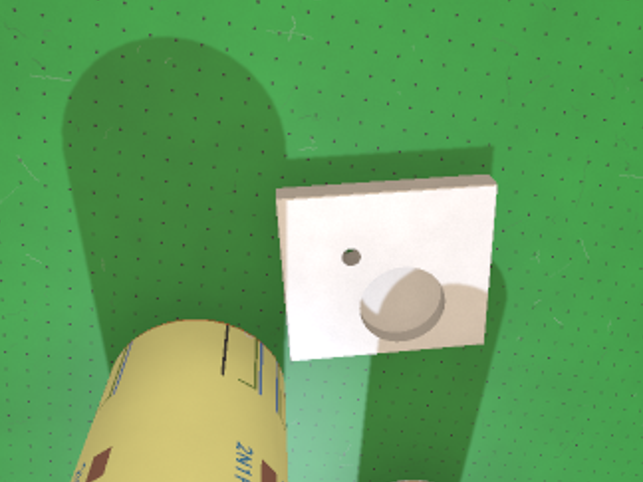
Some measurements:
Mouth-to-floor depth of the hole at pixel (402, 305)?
0.7 cm
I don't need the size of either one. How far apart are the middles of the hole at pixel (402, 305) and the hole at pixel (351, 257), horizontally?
3.1 cm
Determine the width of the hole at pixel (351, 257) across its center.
0.7 cm
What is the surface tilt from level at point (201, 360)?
90 deg
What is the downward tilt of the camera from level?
65 deg
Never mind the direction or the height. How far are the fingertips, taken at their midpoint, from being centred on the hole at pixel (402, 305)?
3.9 cm
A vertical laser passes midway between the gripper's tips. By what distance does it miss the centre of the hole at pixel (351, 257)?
0.8 cm
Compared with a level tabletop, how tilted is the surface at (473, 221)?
0 deg
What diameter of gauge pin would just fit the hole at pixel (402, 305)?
3.5 cm
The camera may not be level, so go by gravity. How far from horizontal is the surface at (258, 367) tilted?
90 deg
